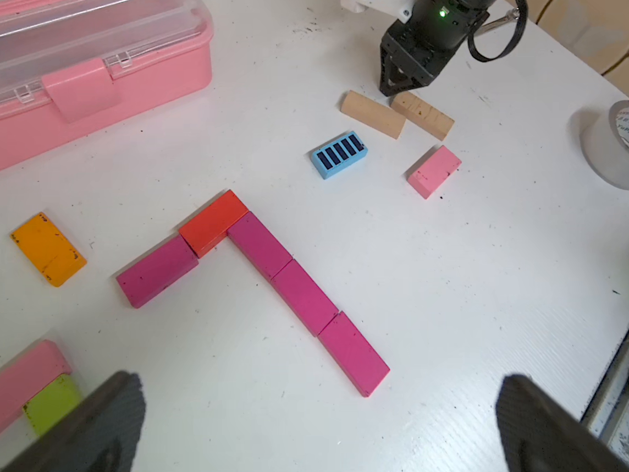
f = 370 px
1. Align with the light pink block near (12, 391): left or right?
Left, as far as I can tell.
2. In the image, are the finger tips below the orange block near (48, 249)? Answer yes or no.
Yes.
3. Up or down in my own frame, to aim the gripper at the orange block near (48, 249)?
In the gripper frame, the vertical direction toward the orange block near (48, 249) is down.
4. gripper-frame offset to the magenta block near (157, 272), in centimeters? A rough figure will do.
In the end effector's own frame, reaching the magenta block near (157, 272) takes a move of 14 centimeters to the left, 11 centimeters down and 18 centimeters forward.
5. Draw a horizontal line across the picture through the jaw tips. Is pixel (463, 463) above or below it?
In the picture, pixel (463, 463) is below the jaw tips.
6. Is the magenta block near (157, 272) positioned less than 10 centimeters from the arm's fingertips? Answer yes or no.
no
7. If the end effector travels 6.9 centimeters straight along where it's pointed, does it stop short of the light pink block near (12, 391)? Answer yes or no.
yes
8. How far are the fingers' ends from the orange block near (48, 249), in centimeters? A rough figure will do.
31 centimeters from the fingertips.
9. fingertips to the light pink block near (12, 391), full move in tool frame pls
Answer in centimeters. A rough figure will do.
It's 22 centimeters to the left, 15 centimeters down and 11 centimeters forward.
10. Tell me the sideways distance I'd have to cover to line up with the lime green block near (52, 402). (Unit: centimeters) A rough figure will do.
Looks like 19 centimeters to the left.
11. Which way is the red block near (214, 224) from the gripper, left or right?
Left.
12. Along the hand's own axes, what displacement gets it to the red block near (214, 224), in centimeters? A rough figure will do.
The TCP reaches the red block near (214, 224) after a tool-frame translation of 10 centimeters to the left, 9 centimeters down and 22 centimeters forward.
